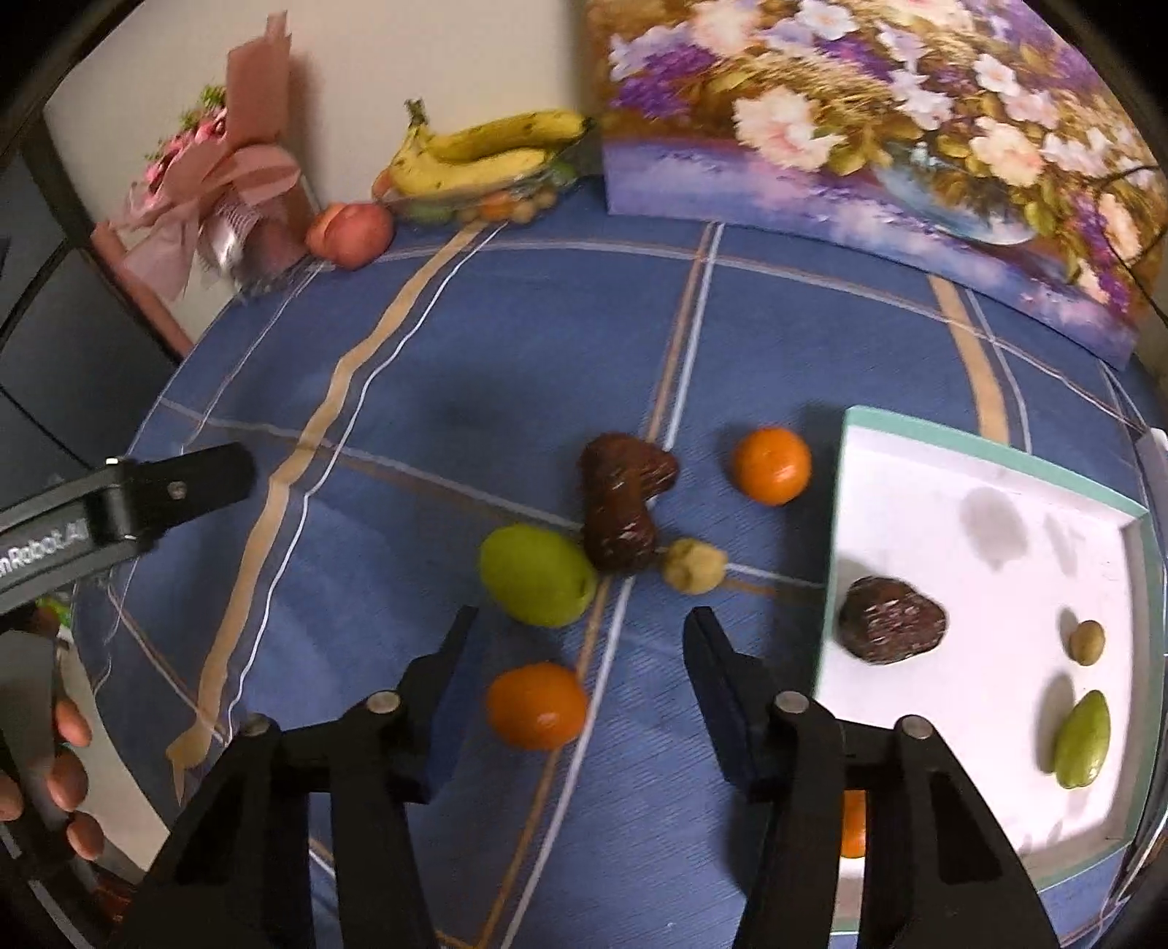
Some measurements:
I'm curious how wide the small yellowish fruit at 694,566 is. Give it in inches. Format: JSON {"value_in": 1.1}
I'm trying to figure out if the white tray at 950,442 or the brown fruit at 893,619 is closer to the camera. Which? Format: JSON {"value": "brown fruit"}
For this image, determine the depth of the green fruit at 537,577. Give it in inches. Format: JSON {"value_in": 6.7}
